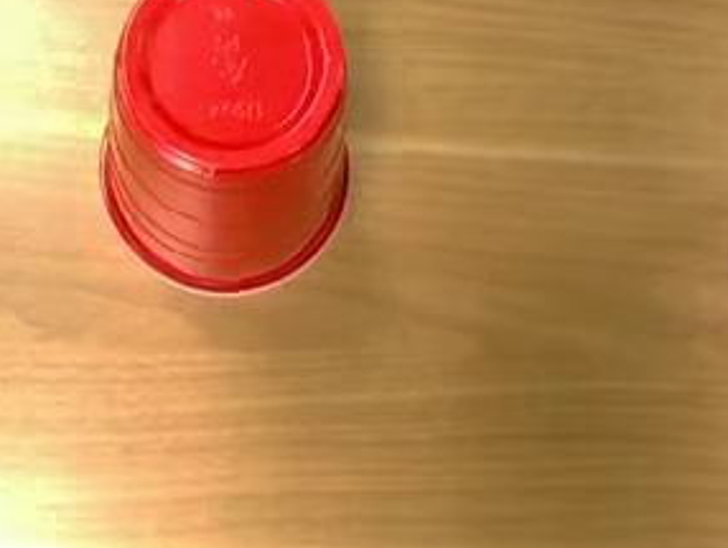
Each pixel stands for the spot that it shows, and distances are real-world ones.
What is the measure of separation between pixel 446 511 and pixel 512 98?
16.2 centimetres

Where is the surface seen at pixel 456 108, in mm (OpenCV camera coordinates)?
(35, -64, 400)

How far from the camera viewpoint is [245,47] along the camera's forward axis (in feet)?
0.898

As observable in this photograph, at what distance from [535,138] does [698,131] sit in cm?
6.6

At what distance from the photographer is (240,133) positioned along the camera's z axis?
0.885 feet

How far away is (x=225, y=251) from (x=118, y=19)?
118 millimetres

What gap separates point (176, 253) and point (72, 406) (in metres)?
0.073

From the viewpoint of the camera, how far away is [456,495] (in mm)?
376

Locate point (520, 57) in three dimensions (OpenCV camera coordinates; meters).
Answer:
(0.060, -0.085, 0.407)

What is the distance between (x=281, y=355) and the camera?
0.373 meters

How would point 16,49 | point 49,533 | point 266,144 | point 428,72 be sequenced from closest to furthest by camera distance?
point 266,144
point 49,533
point 16,49
point 428,72

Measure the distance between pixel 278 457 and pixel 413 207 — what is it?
4.27 inches

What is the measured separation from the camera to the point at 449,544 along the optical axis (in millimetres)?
372

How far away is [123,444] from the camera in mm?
358

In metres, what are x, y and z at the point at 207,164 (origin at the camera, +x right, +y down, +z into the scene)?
(-0.042, -0.029, 0.267)

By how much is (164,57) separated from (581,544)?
23.7 cm

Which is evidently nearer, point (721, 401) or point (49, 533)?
point (49, 533)

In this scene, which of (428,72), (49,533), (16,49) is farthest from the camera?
(428,72)

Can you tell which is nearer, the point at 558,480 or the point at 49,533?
the point at 49,533

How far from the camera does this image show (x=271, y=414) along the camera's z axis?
369 millimetres

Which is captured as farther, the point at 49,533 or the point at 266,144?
the point at 49,533

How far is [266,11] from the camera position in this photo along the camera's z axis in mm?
276

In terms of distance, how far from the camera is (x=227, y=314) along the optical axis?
37.2cm
